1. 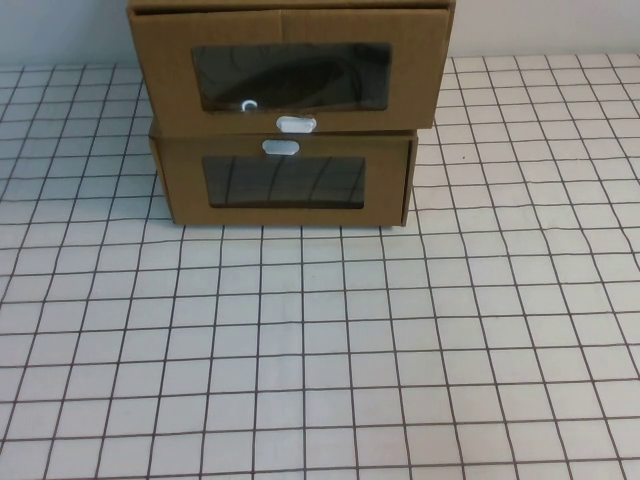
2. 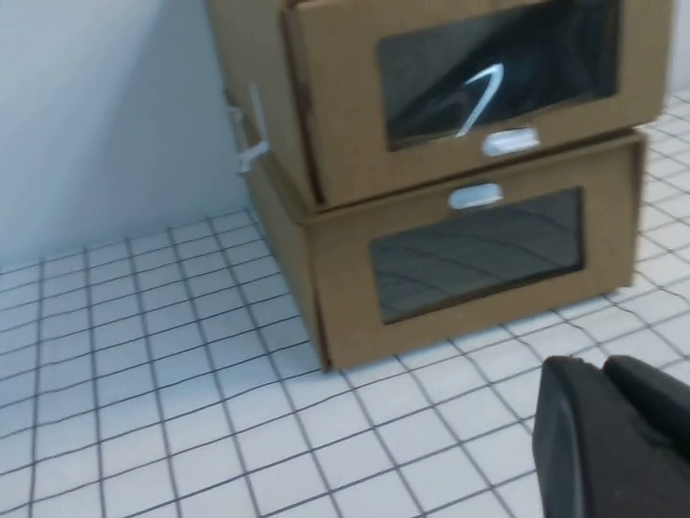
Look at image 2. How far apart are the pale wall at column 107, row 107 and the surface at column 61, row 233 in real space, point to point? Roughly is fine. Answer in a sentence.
The surface at column 61, row 233 lies at a distance from the pale wall at column 107, row 107 of about 15 cm.
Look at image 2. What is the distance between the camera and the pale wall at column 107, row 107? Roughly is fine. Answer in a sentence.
The pale wall at column 107, row 107 has a depth from the camera of 66 cm.
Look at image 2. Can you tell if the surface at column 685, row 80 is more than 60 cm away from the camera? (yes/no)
Yes.
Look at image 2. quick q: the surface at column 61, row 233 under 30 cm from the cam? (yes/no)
No.
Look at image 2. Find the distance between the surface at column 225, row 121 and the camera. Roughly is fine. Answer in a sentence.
Measured from the camera, the surface at column 225, row 121 is 70 cm away.
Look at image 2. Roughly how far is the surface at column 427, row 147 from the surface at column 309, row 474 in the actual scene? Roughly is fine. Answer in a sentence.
Taking depth into account, the surface at column 427, row 147 and the surface at column 309, row 474 are 23 cm apart.
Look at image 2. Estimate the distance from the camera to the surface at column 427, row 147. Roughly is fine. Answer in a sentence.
Relative to the camera, the surface at column 427, row 147 sits at a depth of 42 cm.
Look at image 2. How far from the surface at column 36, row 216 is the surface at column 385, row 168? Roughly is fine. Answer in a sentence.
A string stretched from the surface at column 385, row 168 to the surface at column 36, row 216 would measure 44 cm.
